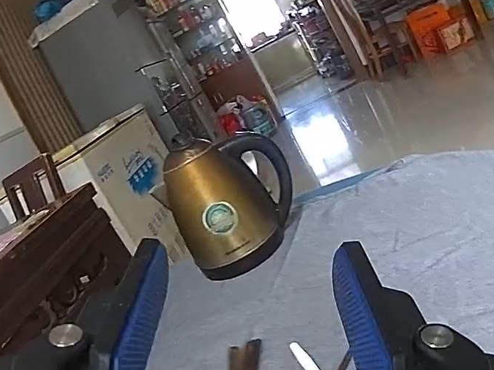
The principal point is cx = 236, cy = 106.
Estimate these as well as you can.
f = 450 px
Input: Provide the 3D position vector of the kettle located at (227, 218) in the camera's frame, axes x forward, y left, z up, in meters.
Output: (0.669, 0.025, -0.129)
